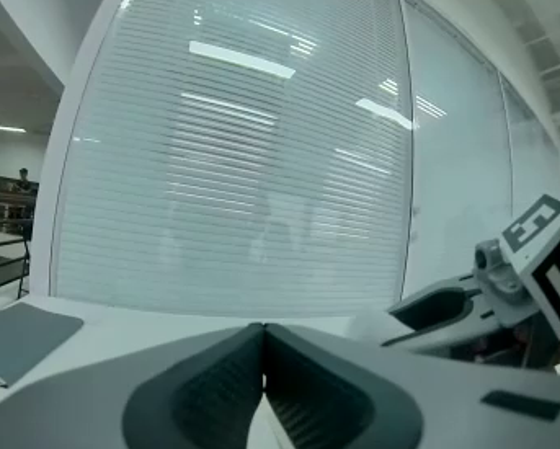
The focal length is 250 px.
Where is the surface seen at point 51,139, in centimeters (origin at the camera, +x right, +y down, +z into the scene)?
(-53.9, -19.2, 42.1)

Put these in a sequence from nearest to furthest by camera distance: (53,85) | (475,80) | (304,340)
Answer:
(304,340)
(475,80)
(53,85)

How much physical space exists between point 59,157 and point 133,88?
0.816 ft

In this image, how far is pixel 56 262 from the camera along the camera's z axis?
17.69 inches

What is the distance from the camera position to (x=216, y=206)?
1.947ft

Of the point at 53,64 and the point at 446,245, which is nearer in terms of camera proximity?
the point at 446,245

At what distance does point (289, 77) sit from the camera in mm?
656

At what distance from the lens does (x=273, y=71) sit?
0.64 metres

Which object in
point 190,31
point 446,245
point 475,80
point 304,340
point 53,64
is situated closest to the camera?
point 304,340

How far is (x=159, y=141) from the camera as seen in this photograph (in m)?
0.53

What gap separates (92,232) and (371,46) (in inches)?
43.35

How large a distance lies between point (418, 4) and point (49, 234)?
5.941 feet

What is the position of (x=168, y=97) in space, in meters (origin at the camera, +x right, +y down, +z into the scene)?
(-0.279, -0.321, 0.534)

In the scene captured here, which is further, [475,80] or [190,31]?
[475,80]

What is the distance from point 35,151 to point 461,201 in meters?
4.93

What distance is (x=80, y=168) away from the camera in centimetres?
46.4

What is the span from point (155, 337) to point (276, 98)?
65.8cm

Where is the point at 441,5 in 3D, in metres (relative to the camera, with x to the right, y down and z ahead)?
(0.969, -1.223, 0.972)

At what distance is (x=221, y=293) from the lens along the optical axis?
60.5 centimetres

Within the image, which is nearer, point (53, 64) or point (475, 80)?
point (475, 80)

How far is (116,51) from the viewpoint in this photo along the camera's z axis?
0.47m

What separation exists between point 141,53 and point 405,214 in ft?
3.18

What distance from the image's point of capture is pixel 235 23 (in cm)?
58.8
